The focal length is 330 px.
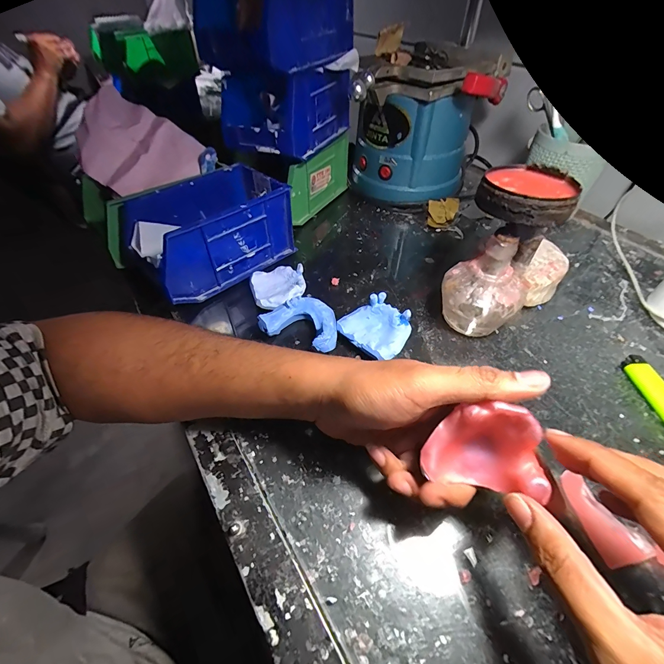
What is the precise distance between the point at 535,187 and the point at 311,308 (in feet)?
0.741

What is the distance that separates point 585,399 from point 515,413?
170 mm

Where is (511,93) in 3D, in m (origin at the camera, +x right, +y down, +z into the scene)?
(0.293, -0.390, 0.539)

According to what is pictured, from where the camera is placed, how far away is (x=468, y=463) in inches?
7.83

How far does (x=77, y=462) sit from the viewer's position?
1046 millimetres

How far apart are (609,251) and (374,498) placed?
1.476ft

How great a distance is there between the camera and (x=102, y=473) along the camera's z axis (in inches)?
40.33

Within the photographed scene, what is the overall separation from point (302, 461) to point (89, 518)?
41.69 inches

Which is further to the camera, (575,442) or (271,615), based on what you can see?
(271,615)

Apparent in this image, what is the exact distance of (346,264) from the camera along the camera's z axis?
1.365 feet

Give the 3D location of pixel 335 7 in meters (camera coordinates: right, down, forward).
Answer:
(0.004, -0.349, 0.354)

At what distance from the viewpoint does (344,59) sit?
0.388 meters

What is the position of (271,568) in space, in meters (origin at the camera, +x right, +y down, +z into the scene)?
(-0.038, 0.150, 0.209)

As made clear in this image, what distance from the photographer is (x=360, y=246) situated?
444mm

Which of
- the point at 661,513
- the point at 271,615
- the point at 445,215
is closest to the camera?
the point at 661,513

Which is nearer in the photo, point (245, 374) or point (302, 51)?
point (245, 374)

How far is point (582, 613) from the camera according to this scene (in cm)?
13.6

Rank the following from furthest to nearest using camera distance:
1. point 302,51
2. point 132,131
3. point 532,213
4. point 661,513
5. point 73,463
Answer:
point 73,463, point 132,131, point 302,51, point 532,213, point 661,513

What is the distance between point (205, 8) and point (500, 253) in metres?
0.358

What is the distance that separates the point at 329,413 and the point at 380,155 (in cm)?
40.3

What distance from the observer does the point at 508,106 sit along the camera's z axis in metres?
0.554

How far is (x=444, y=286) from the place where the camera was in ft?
1.048

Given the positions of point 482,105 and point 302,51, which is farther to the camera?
point 482,105
